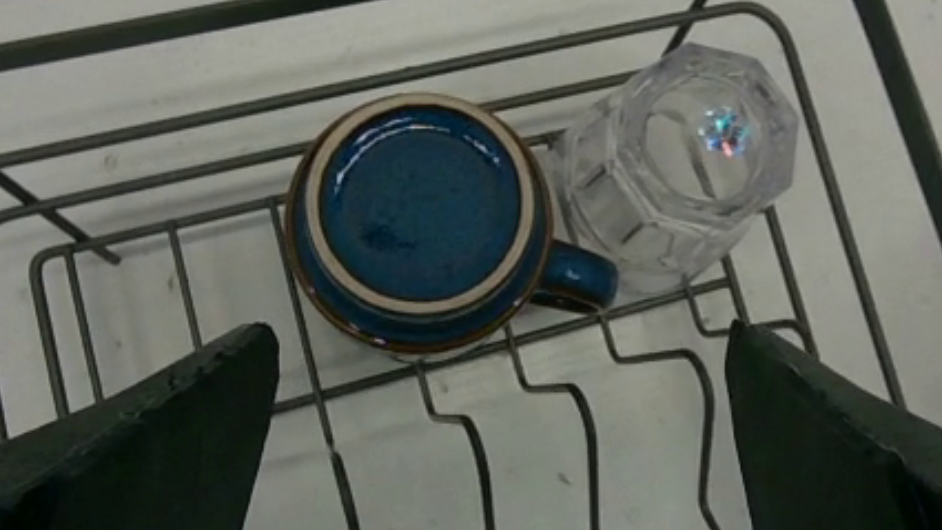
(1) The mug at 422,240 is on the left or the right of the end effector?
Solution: left
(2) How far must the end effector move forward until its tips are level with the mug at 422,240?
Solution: around 49 mm
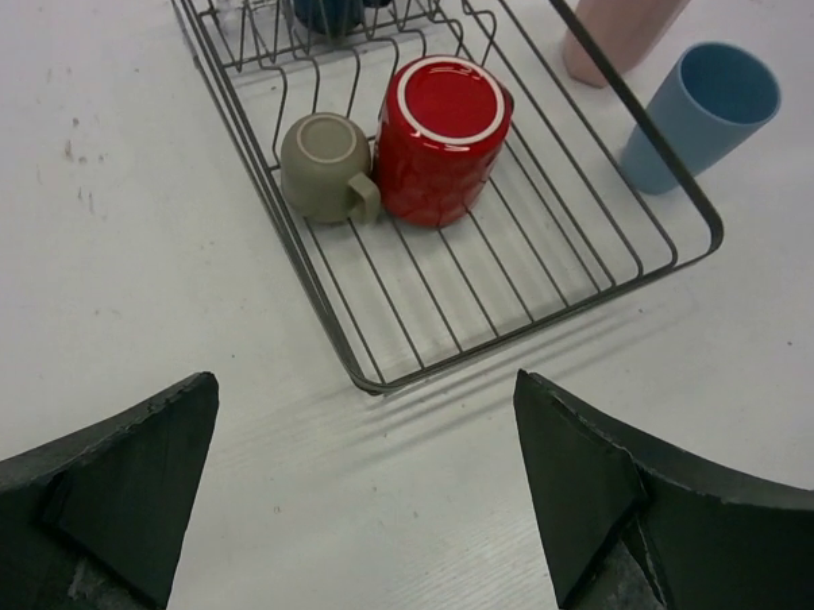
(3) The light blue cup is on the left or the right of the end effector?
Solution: right
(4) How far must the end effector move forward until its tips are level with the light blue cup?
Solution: around 326 mm
